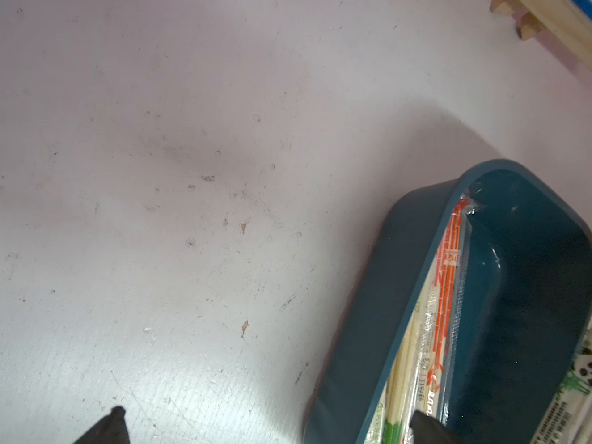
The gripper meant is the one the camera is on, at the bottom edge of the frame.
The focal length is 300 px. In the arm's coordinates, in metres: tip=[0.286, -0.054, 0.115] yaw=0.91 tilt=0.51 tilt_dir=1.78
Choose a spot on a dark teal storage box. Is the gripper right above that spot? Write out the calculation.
Dark teal storage box: pixel (533, 257)
Going straight down, the gripper lands at: (209, 335)
Offset right in the picture ≈ 0.258 m
Offset up in the picture ≈ 0.042 m
Picture right, in the arm's axes = (cos(yaw), sin(yaw)) = (cos(0.91), sin(0.91)) = (0.614, 0.790)
Picture up, in the arm's axes = (-sin(yaw), cos(yaw)) = (-0.790, 0.614)
Move = offset right * picture right + offset up * picture up = 0.258 * (0.614, 0.790) + 0.042 * (-0.790, 0.614) = (0.125, 0.230) m
New position = tip + move = (0.286, -0.054) + (0.125, 0.230) = (0.411, 0.176) m
Distance to move = sqrt(0.125^2 + 0.230^2) = 0.262 m
Lined up (within 0.02 m)? 0.262 >= 0.02, so no
